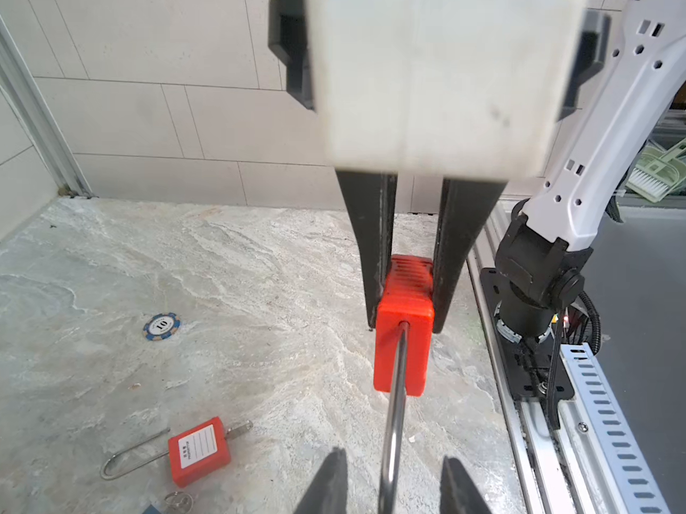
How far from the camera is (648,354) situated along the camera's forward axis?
404mm

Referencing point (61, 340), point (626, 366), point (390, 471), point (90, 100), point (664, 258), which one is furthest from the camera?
point (90, 100)

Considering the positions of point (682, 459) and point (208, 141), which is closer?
point (682, 459)

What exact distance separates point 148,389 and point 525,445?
41.0 centimetres

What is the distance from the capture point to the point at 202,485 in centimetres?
34.6

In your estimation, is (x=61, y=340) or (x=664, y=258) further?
(x=664, y=258)

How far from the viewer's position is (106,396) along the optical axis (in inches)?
16.53

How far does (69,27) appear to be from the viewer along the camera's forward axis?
60.4cm

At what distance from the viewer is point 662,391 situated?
1.205 ft

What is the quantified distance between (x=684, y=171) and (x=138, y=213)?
1.072 meters

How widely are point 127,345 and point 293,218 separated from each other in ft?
0.967

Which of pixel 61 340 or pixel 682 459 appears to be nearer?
pixel 682 459

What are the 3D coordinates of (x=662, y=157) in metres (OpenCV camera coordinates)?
(0.692, -0.202, 0.687)

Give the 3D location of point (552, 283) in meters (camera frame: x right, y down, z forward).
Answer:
(0.216, 0.027, 0.342)

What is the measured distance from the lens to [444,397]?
38.9 centimetres

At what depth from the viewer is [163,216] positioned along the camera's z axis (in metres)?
0.662

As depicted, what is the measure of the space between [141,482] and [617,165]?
502 mm

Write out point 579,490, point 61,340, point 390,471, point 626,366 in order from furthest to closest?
point 61,340 > point 626,366 > point 579,490 > point 390,471

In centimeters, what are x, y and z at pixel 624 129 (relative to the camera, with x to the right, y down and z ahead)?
(23.0, -9.7, 26.3)

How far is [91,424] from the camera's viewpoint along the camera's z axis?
0.397m

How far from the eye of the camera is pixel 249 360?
17.38 inches

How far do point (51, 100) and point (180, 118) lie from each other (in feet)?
0.663

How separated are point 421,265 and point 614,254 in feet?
1.890
